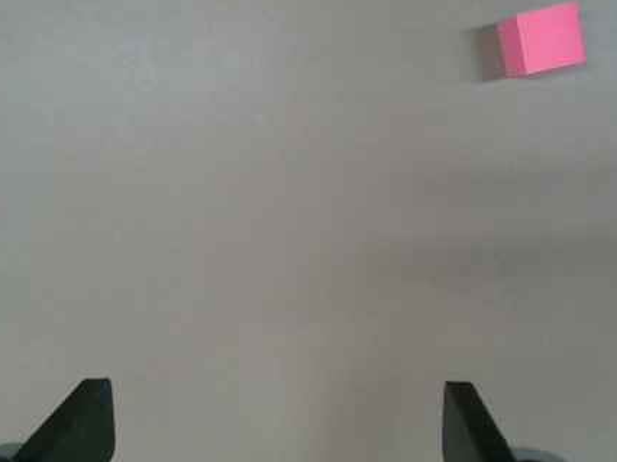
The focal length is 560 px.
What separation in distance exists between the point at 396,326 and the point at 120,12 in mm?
473

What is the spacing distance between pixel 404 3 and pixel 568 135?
233mm

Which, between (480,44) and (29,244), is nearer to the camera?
(480,44)

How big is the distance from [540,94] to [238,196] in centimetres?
35.5

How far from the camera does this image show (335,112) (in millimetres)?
618

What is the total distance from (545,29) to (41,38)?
53.2 centimetres

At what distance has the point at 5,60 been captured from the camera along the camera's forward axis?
615mm

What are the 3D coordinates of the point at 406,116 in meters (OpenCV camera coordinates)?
(0.108, -0.127, 0.617)

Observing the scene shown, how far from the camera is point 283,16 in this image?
0.596 metres

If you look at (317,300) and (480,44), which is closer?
(480,44)

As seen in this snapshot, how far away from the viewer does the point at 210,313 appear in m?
0.675

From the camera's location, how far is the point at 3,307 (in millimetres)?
681

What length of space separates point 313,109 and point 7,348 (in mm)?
471

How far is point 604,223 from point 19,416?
2.441 ft

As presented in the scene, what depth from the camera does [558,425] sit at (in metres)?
0.694

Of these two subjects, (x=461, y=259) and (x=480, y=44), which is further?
(x=461, y=259)

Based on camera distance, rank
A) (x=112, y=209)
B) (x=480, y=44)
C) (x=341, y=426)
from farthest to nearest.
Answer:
(x=341, y=426), (x=112, y=209), (x=480, y=44)

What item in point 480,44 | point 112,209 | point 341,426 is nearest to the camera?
point 480,44

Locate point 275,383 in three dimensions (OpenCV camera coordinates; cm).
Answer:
(-3.9, 18.4, 69.2)

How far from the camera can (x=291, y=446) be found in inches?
27.98

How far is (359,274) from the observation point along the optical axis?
2.161 ft

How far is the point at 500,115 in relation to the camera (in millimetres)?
613

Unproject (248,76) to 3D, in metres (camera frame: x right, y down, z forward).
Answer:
(-0.066, -0.171, 0.611)
